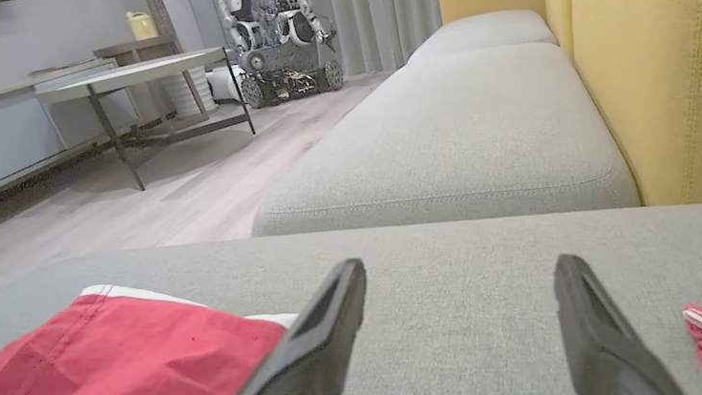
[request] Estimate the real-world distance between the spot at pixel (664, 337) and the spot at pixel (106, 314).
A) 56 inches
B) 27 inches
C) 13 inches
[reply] C) 13 inches
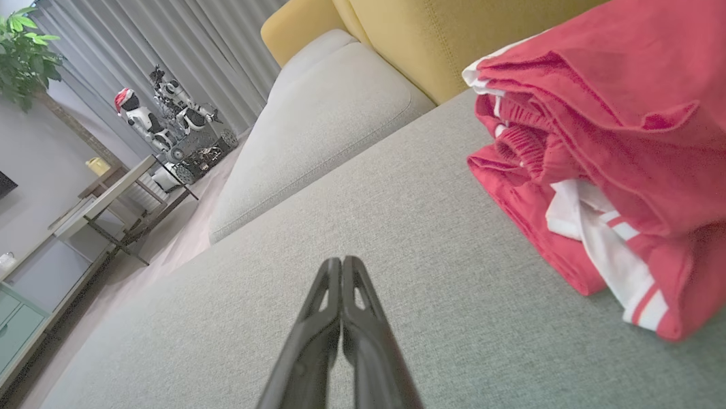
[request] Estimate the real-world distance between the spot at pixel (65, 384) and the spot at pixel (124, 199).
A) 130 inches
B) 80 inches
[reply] A) 130 inches
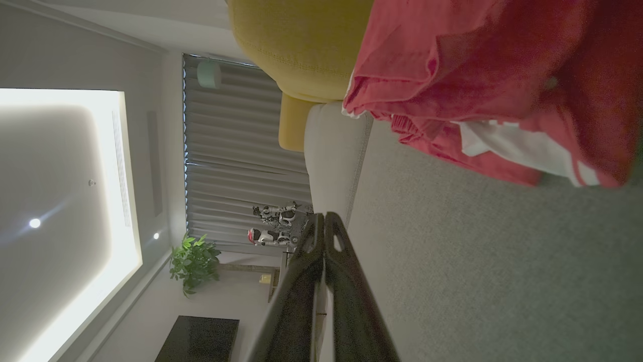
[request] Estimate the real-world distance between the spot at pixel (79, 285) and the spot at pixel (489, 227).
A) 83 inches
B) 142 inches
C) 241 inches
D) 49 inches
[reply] B) 142 inches
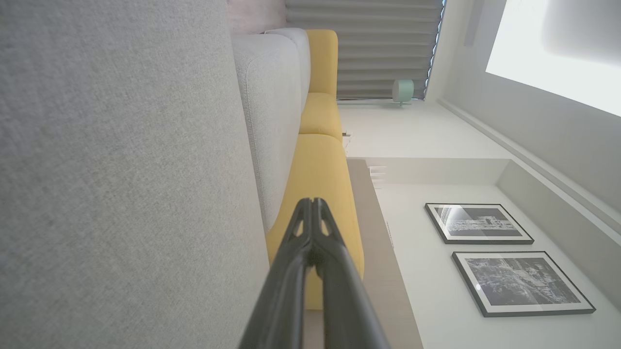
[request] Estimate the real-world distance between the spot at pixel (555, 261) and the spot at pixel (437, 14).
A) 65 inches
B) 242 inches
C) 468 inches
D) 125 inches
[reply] D) 125 inches
